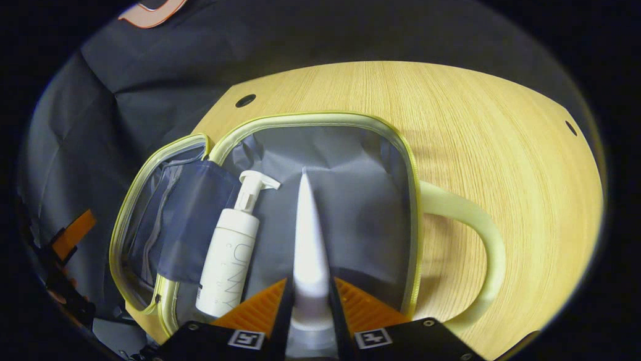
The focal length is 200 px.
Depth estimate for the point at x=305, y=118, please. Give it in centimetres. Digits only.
21.3
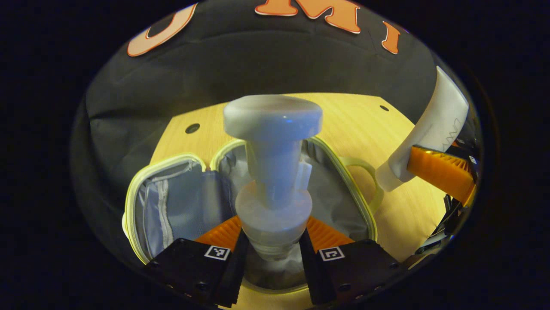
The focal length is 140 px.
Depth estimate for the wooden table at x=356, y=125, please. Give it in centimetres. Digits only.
37.5
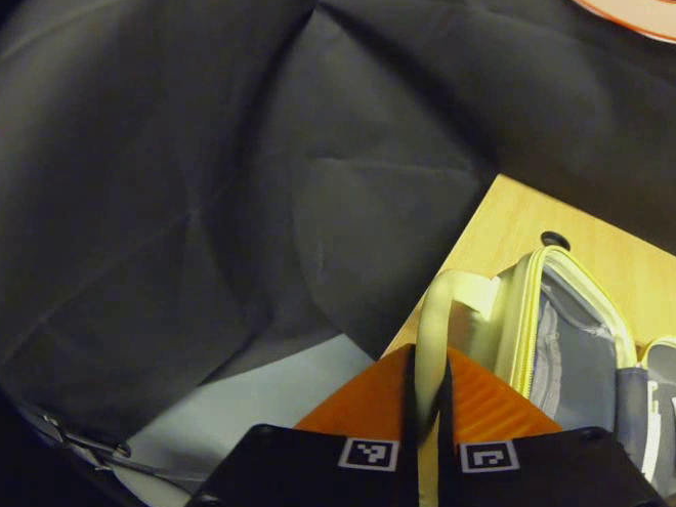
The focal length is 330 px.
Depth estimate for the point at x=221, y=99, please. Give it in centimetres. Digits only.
37.0
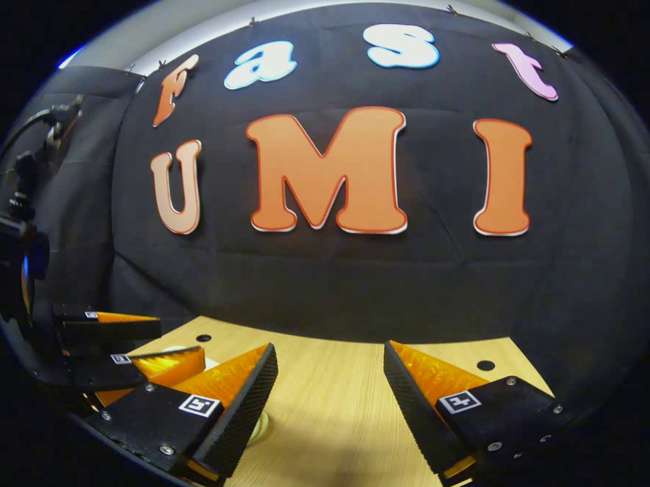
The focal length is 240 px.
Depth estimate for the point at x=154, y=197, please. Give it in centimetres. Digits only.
63.7
